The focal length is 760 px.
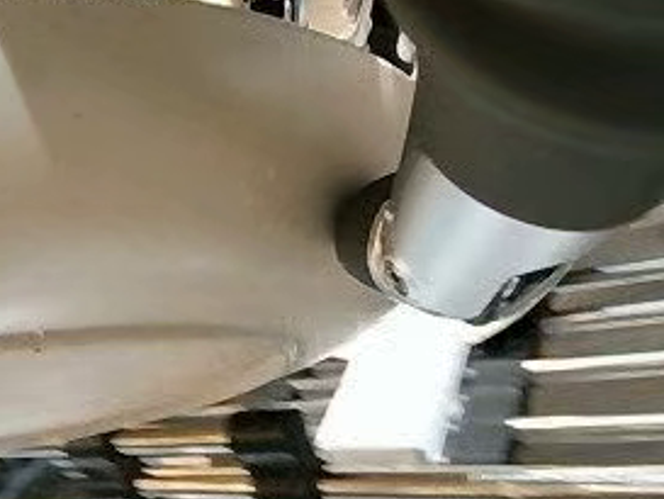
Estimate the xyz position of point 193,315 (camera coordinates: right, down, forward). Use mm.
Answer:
(-22, 10, 120)

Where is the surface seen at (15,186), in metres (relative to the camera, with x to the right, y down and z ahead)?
(-0.042, -0.008, 0.096)

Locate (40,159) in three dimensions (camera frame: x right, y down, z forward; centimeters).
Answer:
(-3.9, -1.2, 9.7)

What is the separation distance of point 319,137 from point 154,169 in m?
0.030

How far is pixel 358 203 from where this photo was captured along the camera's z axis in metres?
0.131

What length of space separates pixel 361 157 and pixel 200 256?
0.034 meters

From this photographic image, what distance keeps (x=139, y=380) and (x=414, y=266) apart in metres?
0.070

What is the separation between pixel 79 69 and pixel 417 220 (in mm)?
51

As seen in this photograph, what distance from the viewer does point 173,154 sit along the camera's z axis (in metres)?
0.107

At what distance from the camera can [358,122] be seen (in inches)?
5.14

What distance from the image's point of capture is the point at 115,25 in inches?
3.97

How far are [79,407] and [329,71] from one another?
113 mm

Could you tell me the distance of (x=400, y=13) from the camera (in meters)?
0.081

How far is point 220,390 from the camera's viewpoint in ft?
0.707

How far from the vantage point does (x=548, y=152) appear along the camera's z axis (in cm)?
8.7

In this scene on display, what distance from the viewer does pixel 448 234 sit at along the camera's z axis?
10.8cm

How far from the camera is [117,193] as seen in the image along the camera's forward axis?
103 mm

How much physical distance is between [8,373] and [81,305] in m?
0.031
